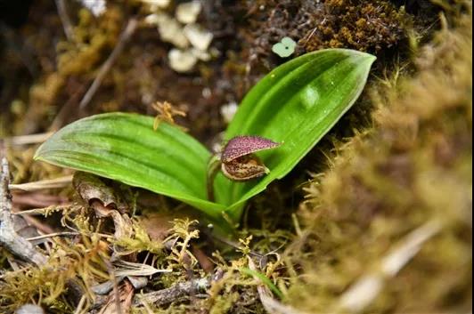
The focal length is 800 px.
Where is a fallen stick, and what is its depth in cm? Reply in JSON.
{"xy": [109, 62], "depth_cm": 35.4}
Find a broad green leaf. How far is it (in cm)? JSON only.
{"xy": [134, 156], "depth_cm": 29.1}
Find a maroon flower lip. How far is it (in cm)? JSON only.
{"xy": [239, 160], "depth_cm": 27.4}
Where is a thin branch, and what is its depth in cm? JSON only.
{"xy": [387, 269], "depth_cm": 21.0}
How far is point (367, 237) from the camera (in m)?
0.220
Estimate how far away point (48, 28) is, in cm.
37.4
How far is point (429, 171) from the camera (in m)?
0.210
